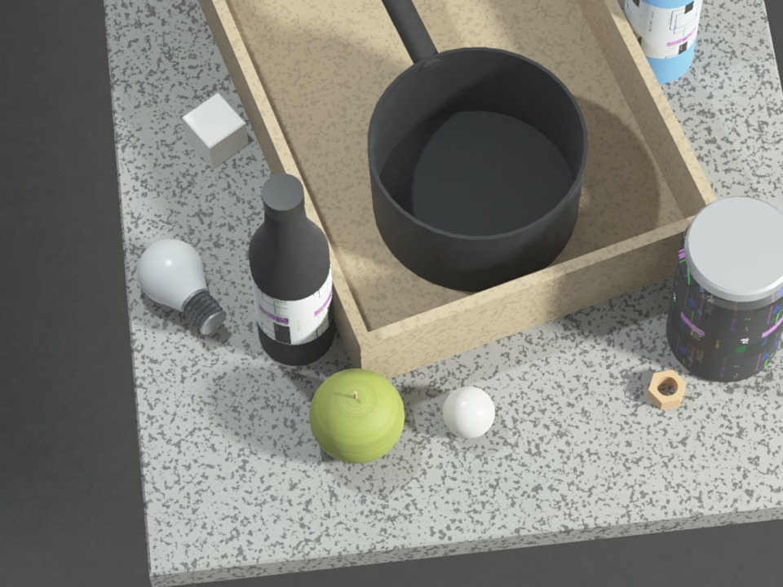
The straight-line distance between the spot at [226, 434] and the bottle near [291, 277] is seventeen centimetres.
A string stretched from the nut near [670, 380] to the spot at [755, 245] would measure sixteen centimetres.
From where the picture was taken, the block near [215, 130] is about two hundred twenty-six centimetres away.
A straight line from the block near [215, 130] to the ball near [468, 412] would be thirty-two centimetres long.
